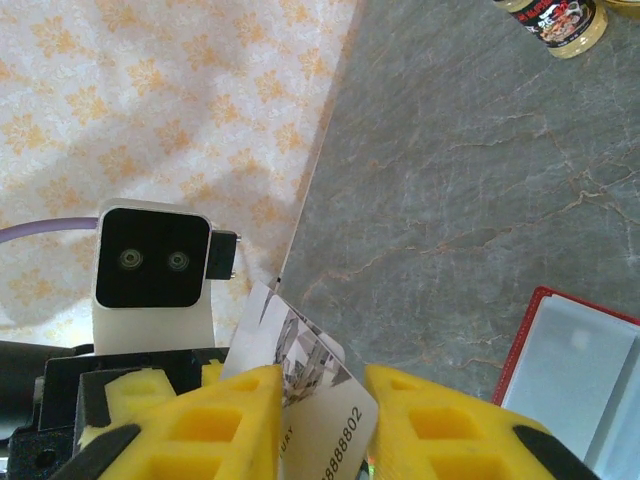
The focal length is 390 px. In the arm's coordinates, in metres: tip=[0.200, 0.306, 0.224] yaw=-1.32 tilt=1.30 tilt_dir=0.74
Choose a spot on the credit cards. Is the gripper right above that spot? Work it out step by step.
Credit cards: pixel (325, 414)
Going straight down, the gripper lands at: (325, 383)
Offset right in the picture ≈ 0.008 m
Offset up in the picture ≈ -0.008 m
Picture right, in the arm's axes = (cos(yaw), sin(yaw)) = (cos(-1.32), sin(-1.32)) = (0.248, -0.969)
Picture up, in the arm's axes = (-sin(yaw), cos(yaw)) = (0.969, 0.248)
Move = offset right × picture right + offset up × picture up = 0.008 × (0.248, -0.969) + (-0.008) × (0.969, 0.248) = (-0.006, -0.010) m
Target = tip + move = (0.200, 0.306) + (-0.006, -0.010) = (0.194, 0.296) m
Distance to move = √((-0.006)² + (-0.010)²) = 0.012 m
Lined up (within 0.02 m)? 0.012 < 0.02, so yes
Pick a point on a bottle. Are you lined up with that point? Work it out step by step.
Bottle: pixel (549, 18)
Going straight down, the gripper lands at: (325, 383)
Offset right in the picture ≈ 0.040 m
Offset up in the picture ≈ 0.249 m
Picture right, in the arm's axes = (cos(yaw), sin(yaw)) = (cos(-1.32), sin(-1.32)) = (0.248, -0.969)
Picture up, in the arm's axes = (-sin(yaw), cos(yaw)) = (0.969, 0.248)
Move = offset right × picture right + offset up × picture up = 0.040 × (0.248, -0.969) + 0.249 × (0.969, 0.248) = (0.251, 0.023) m
Target = tip + move = (0.200, 0.306) + (0.251, 0.023) = (0.451, 0.329) m
Distance to move = √(0.251² + 0.023²) = 0.252 m
Lined up (within 0.02 m)? 0.252 ≥ 0.02, so no
